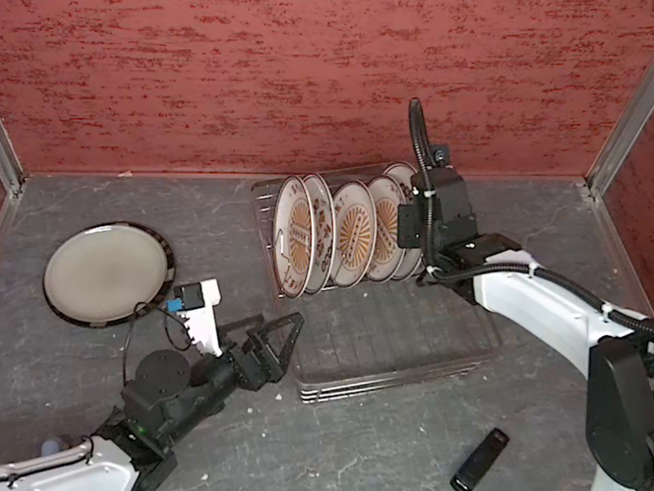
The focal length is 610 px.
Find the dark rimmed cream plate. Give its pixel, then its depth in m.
(103, 274), 1.062 m
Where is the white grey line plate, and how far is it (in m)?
(103, 273), 1.063 m
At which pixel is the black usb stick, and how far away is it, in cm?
(464, 480), 83.7 cm
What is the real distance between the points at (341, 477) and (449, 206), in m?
0.414
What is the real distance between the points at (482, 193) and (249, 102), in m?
0.504
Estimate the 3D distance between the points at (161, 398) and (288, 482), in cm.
33.1
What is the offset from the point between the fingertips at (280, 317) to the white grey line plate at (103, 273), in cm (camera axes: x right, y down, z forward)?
-30.7, -4.1, 26.6
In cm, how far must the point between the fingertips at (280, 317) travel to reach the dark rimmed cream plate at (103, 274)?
40.7
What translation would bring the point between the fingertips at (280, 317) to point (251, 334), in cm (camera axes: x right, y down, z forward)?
-3.3, 0.6, -9.7
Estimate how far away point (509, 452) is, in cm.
89.2
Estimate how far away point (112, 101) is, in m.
1.139
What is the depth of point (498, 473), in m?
0.874
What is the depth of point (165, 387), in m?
0.626
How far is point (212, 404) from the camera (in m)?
0.711
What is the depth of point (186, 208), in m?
1.204
